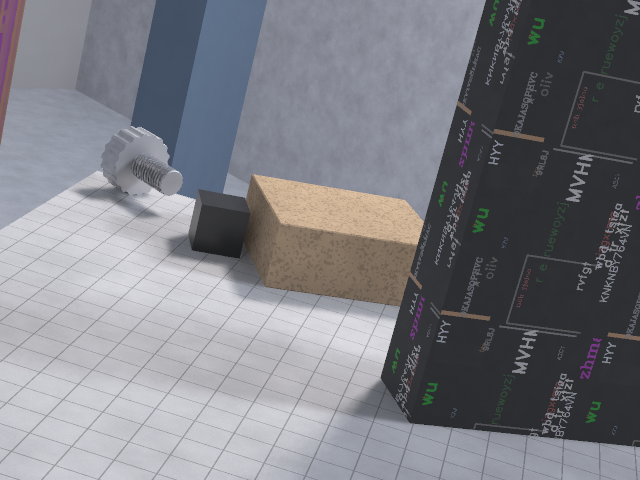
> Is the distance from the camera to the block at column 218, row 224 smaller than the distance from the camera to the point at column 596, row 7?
no
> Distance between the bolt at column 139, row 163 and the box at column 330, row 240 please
Taking depth into account, the bolt at column 139, row 163 and the box at column 330, row 240 are 17.9 centimetres apart.
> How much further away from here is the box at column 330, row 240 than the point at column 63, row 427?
From the viewpoint, the box at column 330, row 240 is farther than the point at column 63, row 427 by approximately 24.2 centimetres.
